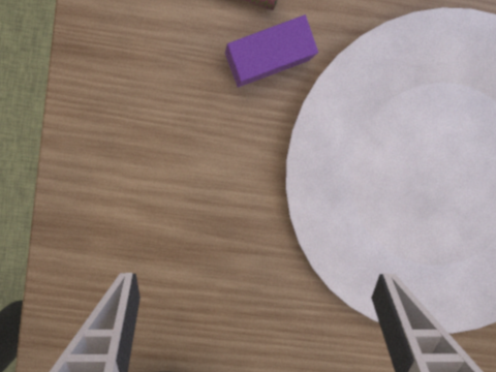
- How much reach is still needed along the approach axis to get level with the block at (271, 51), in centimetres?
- About 24.2 centimetres.
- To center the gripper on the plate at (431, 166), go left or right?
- Right, that's it.
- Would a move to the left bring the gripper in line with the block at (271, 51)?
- Nope.
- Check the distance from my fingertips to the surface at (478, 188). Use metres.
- 0.323 metres in a straight line.
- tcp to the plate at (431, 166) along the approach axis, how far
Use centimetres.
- 21.9 centimetres.
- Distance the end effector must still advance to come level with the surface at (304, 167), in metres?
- Something like 0.207 metres.
